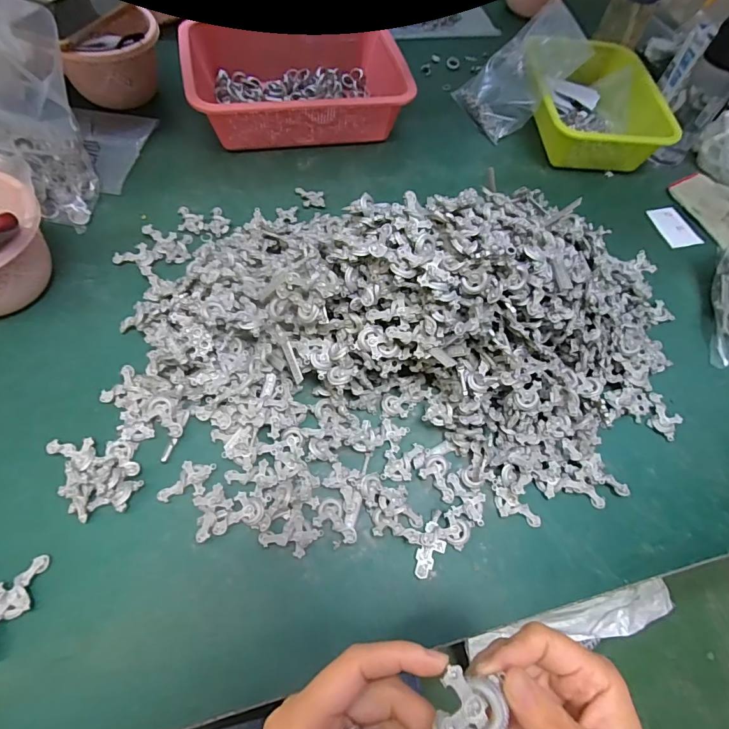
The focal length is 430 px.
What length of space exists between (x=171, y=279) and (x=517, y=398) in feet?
1.292

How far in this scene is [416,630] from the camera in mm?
336

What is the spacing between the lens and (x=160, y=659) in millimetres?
320

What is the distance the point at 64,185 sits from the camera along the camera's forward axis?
53.1cm

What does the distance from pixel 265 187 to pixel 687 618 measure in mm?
1334

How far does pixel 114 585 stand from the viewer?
1.124ft

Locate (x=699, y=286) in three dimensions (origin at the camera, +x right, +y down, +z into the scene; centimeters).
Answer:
(44.7, -10.3, 56.2)

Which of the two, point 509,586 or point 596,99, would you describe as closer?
point 509,586

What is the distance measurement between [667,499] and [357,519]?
0.304 m

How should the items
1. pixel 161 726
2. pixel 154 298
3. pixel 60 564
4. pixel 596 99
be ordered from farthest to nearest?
1. pixel 596 99
2. pixel 154 298
3. pixel 60 564
4. pixel 161 726

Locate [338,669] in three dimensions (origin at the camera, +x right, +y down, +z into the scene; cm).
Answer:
(-1.1, 13.2, 18.2)

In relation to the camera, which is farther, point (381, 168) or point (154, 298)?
point (381, 168)

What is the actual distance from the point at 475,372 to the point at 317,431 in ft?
0.524

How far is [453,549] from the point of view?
14.51 inches

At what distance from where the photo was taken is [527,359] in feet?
1.396

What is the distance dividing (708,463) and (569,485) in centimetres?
17.0

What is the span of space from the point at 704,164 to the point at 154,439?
93.5cm

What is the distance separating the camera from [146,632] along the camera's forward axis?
32.9 cm

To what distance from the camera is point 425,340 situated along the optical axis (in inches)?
14.98

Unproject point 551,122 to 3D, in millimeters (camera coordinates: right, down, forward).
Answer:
(277, -356, 636)

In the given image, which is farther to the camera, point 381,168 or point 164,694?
point 381,168

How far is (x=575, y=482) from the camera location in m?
0.394

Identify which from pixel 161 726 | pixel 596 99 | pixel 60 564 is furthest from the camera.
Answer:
pixel 596 99
